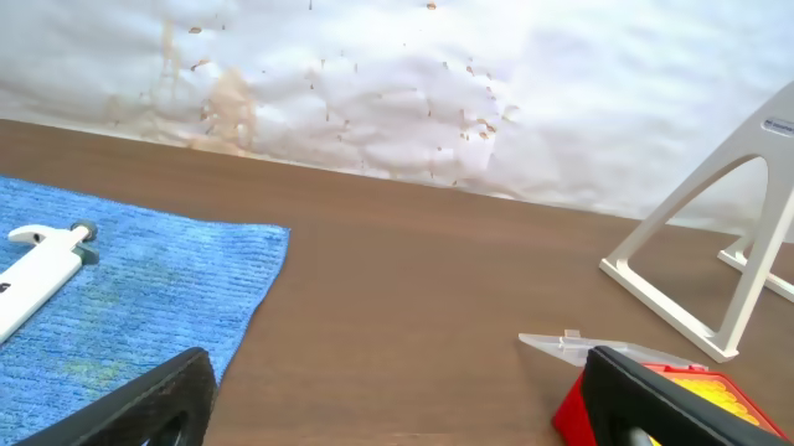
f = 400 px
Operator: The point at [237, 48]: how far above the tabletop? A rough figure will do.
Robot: 142 mm
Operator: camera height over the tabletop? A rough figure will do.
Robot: 249 mm
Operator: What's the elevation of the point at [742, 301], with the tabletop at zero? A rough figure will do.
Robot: 65 mm
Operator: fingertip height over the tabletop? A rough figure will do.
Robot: 171 mm
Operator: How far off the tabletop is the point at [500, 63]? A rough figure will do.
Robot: 195 mm
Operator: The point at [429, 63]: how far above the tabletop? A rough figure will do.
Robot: 174 mm
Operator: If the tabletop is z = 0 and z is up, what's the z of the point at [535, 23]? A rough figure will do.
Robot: 255 mm
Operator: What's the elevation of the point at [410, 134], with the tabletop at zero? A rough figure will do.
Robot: 72 mm
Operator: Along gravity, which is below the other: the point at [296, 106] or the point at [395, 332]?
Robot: The point at [395, 332]
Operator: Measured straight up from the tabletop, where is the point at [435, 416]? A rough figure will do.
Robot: 0 mm
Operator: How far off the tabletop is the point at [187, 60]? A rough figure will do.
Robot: 114 mm
